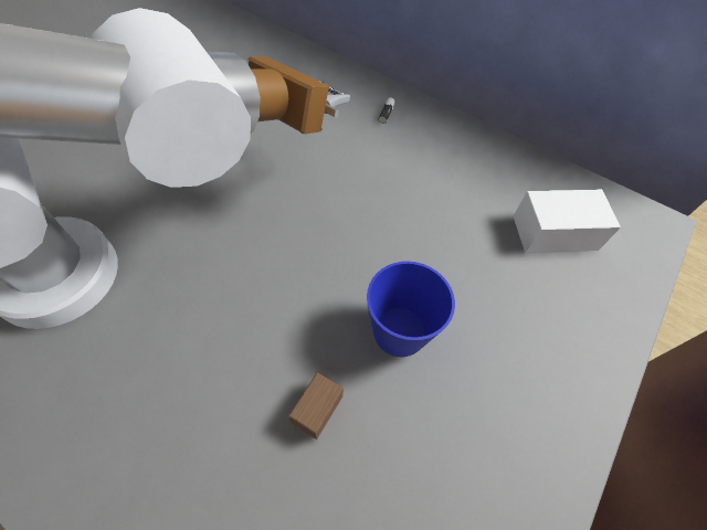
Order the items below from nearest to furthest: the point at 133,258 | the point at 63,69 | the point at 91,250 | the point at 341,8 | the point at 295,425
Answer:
the point at 63,69 < the point at 295,425 < the point at 91,250 < the point at 133,258 < the point at 341,8

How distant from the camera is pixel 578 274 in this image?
554mm

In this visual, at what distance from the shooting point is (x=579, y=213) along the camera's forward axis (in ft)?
1.77

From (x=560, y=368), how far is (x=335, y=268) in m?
0.29

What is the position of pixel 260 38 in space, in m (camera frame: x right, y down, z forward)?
(-0.176, -0.428, 0.806)

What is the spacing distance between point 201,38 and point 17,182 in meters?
0.56

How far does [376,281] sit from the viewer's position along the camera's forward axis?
1.461 ft

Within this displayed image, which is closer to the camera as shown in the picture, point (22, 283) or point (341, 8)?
point (22, 283)

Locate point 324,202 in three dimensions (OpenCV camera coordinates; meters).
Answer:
(-0.041, -0.088, 0.600)

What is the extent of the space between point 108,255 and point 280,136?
0.30m

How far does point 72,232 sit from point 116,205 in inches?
3.18

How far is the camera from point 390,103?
0.70m

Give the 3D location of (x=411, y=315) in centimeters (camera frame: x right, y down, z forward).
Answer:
(6.9, 6.0, 50.9)

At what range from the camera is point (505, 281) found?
544 millimetres

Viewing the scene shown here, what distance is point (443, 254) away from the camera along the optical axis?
1.844 feet

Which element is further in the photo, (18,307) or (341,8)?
(341,8)

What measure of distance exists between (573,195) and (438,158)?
7.89 inches

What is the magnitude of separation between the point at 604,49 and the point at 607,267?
1.017ft

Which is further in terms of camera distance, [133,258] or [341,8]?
[341,8]

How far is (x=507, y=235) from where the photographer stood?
583 mm

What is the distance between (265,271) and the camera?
1.764 ft

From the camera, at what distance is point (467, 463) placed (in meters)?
0.43

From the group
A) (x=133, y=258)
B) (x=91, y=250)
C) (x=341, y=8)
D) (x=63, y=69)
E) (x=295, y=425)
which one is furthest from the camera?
(x=341, y=8)
